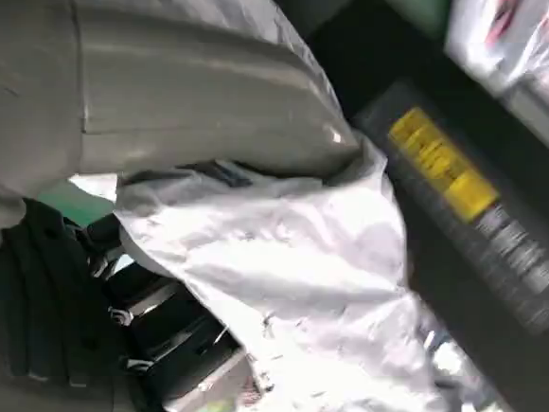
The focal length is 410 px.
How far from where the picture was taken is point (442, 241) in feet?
1.00

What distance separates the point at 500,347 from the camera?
27.9 centimetres

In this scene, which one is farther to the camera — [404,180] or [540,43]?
[540,43]

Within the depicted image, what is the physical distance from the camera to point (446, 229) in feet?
1.01

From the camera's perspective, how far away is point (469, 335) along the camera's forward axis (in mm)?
287

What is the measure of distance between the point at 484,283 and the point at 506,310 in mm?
22

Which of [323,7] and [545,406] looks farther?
[323,7]

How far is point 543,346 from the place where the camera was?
0.885ft

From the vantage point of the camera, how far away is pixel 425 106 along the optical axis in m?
0.33

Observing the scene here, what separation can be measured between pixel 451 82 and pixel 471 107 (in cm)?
2.7

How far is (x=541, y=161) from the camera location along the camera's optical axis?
293mm

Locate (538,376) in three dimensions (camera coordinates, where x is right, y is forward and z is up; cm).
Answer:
(17.6, 26.8, -11.4)

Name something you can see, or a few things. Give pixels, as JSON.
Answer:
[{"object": "parcel", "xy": [300, 267]}]

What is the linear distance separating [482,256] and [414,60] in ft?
0.55

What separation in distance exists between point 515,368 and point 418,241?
0.348 ft

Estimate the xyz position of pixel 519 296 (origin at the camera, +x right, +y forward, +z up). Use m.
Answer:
(0.170, 0.281, -0.063)

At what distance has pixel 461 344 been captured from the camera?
28.8 centimetres
